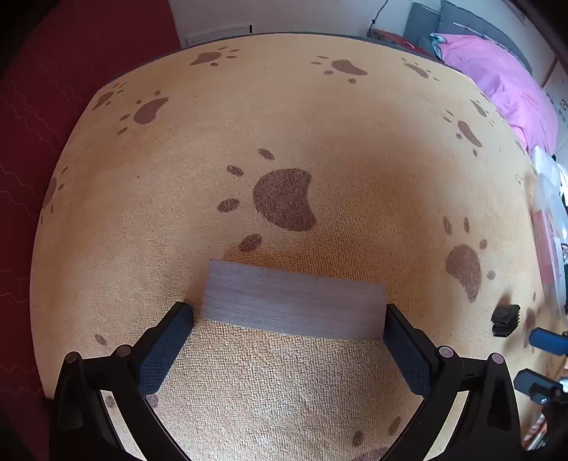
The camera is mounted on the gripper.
In camera coordinates, the surface at (311, 248) has a depth of one hundred twenty-one millimetres.
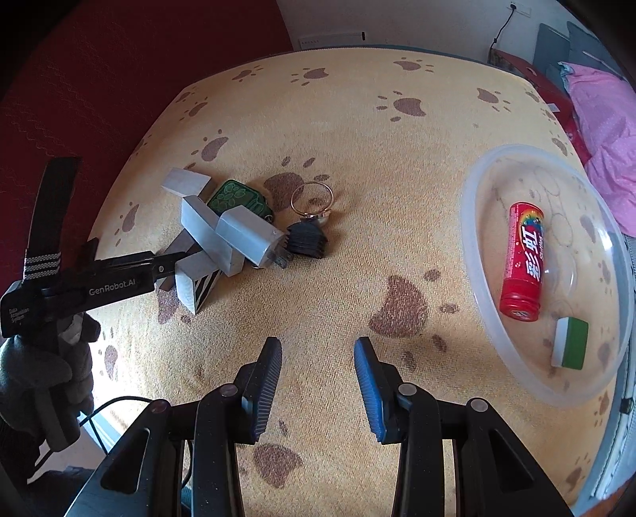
In camera coordinates, the surface at (221, 181) has a depth of two hundred thirty-six millimetres.
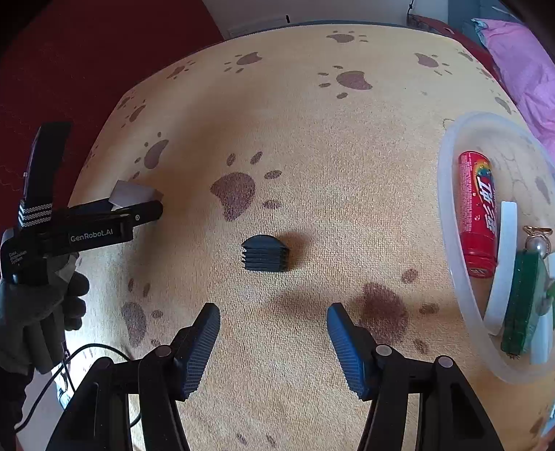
In camera coordinates, the surface at (258, 266) has a depth of one hundred forty millimetres.
